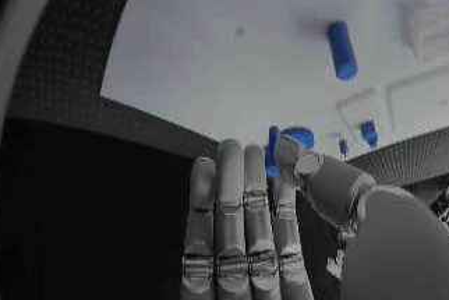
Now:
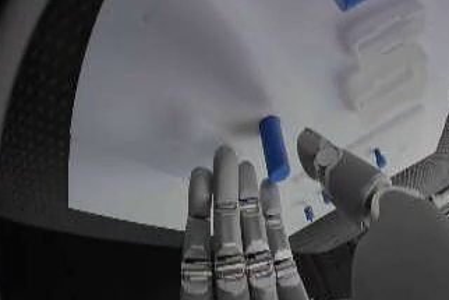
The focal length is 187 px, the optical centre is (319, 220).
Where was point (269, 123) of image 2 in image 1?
[340, 28]
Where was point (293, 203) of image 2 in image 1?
[327, 133]
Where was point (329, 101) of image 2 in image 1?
[392, 28]
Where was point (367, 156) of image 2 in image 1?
[410, 100]
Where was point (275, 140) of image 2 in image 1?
[346, 42]
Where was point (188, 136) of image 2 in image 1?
[254, 24]
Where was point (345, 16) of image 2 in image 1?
out of view
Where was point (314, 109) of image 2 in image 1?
[377, 32]
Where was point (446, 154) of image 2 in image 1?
out of view
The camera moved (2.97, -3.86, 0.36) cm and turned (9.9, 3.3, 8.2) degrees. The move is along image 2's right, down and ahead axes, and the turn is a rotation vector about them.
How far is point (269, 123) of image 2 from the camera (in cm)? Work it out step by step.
Same point in image 1: (340, 28)
Lens distortion: too large to triangulate
Estimated depth: about 12.7 cm
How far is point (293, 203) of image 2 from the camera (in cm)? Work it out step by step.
Same point in image 1: (327, 133)
Lens distortion: too large to triangulate
Estimated depth: about 28.8 cm
